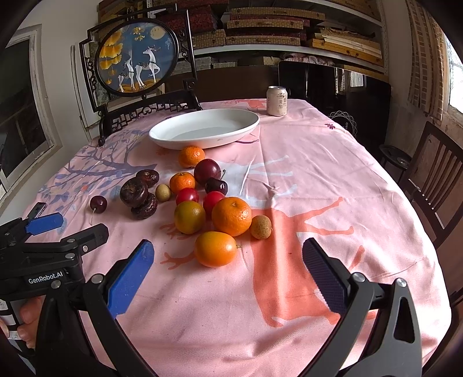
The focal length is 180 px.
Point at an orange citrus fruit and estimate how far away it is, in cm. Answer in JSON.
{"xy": [215, 249], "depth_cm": 15.0}
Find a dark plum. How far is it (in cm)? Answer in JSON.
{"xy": [206, 171], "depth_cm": 24.7}
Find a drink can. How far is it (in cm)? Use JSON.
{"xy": [277, 101], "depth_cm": 46.8}
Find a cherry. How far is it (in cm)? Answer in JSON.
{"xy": [216, 185], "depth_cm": 22.9}
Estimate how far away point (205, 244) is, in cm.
15.3
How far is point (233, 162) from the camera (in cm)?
31.2
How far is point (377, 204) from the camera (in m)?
0.193
